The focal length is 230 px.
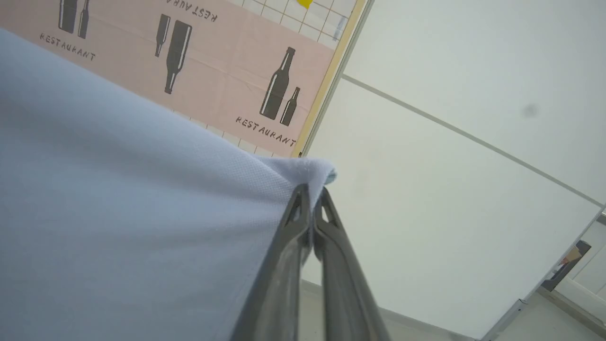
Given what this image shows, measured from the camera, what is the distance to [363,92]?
2.572ft

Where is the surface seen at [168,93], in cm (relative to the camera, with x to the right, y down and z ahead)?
(-37.0, -20.9, 63.3)

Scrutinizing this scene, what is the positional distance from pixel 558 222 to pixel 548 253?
0.14 meters

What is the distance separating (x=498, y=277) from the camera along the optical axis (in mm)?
976

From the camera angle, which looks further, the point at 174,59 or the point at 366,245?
the point at 366,245

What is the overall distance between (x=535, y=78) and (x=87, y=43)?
1.38 metres

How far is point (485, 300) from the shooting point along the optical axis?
3.324ft

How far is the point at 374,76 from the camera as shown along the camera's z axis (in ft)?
2.52

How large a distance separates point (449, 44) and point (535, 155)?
53.4cm

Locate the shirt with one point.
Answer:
(118, 213)

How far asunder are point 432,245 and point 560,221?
0.52 metres

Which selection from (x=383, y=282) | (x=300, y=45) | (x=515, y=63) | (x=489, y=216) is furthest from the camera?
(x=383, y=282)

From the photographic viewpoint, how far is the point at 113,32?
58.7 cm

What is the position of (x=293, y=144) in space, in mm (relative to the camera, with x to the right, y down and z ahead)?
(-28, -72, 664)

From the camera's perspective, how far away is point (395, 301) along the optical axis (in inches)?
40.90

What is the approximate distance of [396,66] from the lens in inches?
29.90

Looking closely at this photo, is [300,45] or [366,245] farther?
[366,245]

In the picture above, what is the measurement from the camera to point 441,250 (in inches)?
37.44
